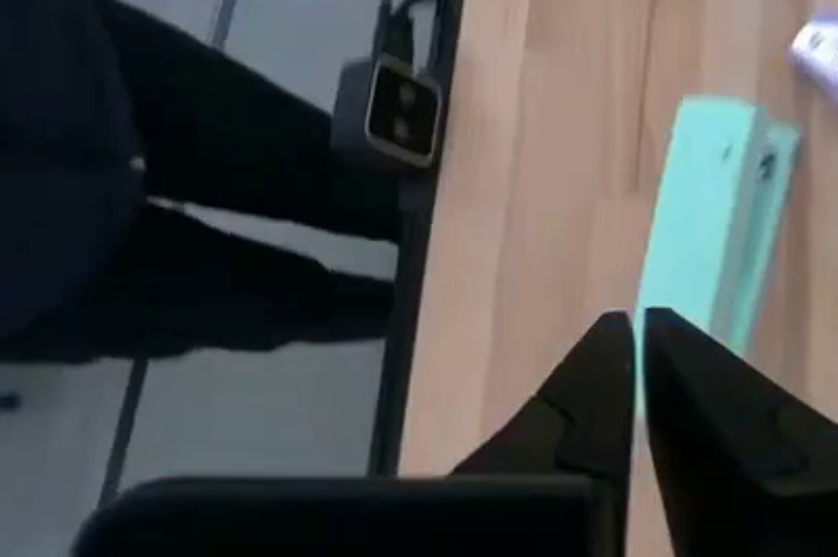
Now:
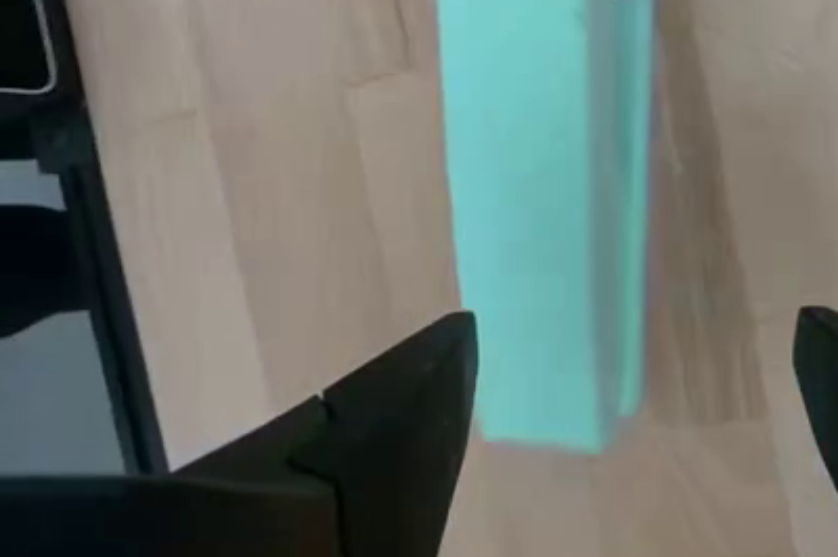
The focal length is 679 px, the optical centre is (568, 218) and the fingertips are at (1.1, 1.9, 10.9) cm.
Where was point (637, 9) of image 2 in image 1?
[775, 190]
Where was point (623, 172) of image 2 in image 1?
[744, 281]
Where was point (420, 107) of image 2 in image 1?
[636, 218]
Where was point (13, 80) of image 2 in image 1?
[416, 149]
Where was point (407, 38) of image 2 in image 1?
[638, 174]
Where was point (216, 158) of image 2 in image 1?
[503, 224]
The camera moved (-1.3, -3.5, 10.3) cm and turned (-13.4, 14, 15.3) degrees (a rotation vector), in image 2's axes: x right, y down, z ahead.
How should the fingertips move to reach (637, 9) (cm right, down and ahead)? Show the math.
Same point in image 1: (775, 190)
Lens distortion: small
Corrected for the turn = (775, 190) rotated by (13.4, -14, -15.3) degrees = (574, -1)
Parallax in x = 574 − 637 = -63 px
Pixels from centre = 574 − 568 = 6 px
Depth = (focal length × move right − pixels from centre × move ahead) ÷ parallax = (679 × (-1.3) − 6 × 10.3) ÷ (-63) = (-882.7 − 61.8) ÷ (-63) = -944.5 ÷ (-63) = 15.0 cm
Right of the camera = (x − centre x) × depth ÷ focal length = (637 − 568) × 15.0 ÷ 679 = 1.5 cm
Down from the camera = (y − centre y) × depth ÷ focal length = (9 − 218) × 15.0 ÷ 679 = -4.6 cm
From the fingertips = (right, down, depth) − fingertips = (1.5, -4.6, 15.0) − (1.1, 1.9, 10.9) = (0.4, -6.5, 4.1) cm
Would closing now pinch that exact spot? no
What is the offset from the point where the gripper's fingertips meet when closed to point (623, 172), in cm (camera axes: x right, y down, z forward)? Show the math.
Same point in image 1: (744, 281)
Lens distortion: small
Corrected for the turn = (744, 281) rotated by (13.4, -14, -15.3) degrees = (566, 97)
Parallax in y = 97 − 172 = -75 px
Pixels from centre = 97 − 218 = -121 px
Depth = (focal length × move down − pixels from centre × move ahead) ÷ parallax = (679 × (-3.5) − (-121) × 10.3) ÷ (-75) = (-2376.5 − (-1246.3)) ÷ (-75) = -1130.2 ÷ (-75) = 15.1 cm
Right of the camera = (x − centre x) × depth ÷ focal length = (623 − 568) × 15.1 ÷ 679 = 1.2 cm
Down from the camera = (y − centre y) × depth ÷ focal length = (172 − 218) × 15.1 ÷ 679 = -1.0 cm
From the fingertips = (right, down, depth) − fingertips = (1.2, -1.0, 15.1) − (1.1, 1.9, 10.9) = (0.1, -2.9, 4.2) cm
Would closing now pinch that exact spot? no
